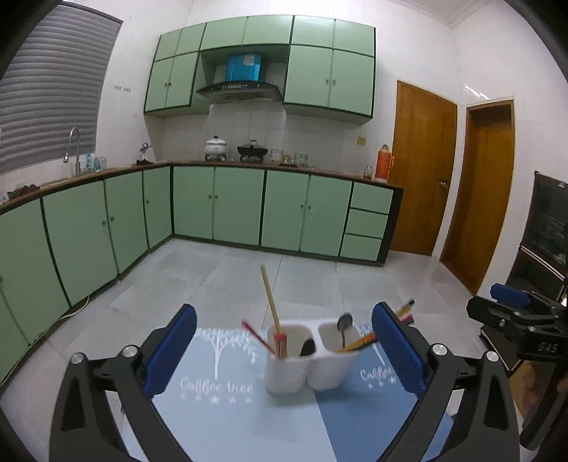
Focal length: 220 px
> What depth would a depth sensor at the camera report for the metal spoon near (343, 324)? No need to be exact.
0.3 m.
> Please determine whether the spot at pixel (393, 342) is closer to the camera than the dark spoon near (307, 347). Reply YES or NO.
YES.
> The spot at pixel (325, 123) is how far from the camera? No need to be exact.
2.0 m.
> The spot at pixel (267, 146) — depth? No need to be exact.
2.2 m.
